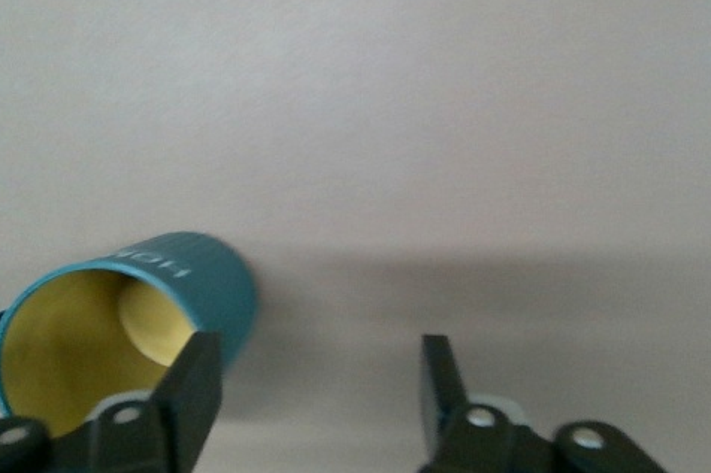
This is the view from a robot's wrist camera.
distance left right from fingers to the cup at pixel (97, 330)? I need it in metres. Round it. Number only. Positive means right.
-0.12
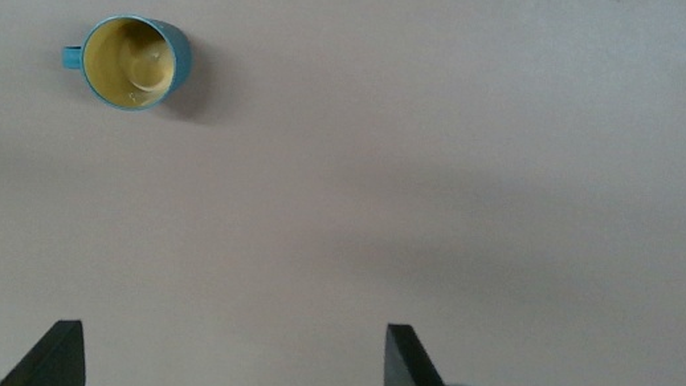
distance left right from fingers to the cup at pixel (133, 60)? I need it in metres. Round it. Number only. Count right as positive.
-0.13
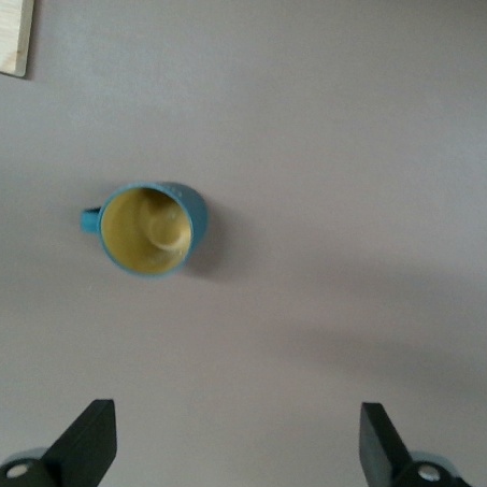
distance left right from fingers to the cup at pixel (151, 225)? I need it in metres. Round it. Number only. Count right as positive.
-0.11
